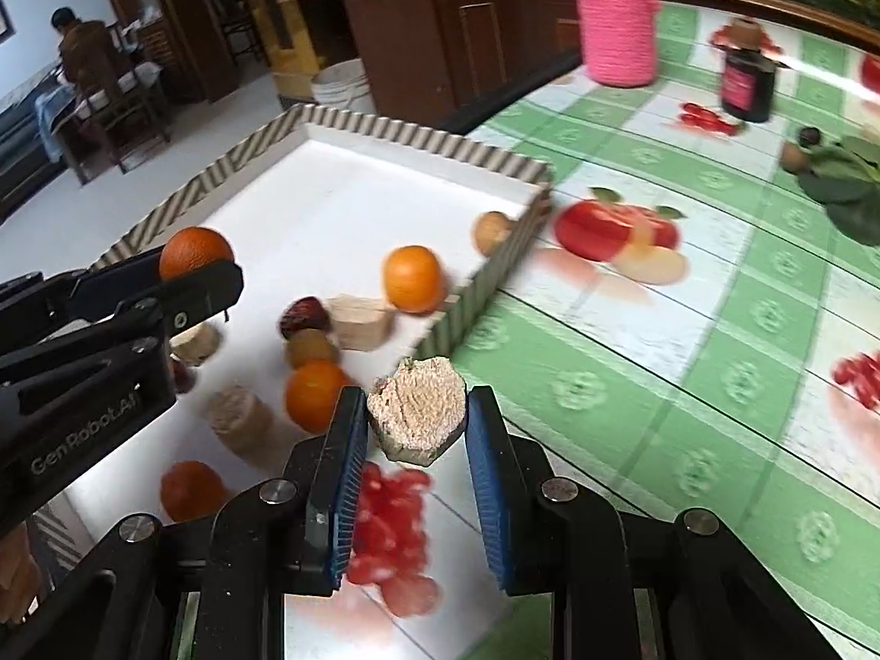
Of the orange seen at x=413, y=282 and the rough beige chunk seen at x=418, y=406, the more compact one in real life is the rough beige chunk.
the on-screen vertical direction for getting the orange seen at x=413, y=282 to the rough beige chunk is down
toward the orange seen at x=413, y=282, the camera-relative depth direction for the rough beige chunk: farther
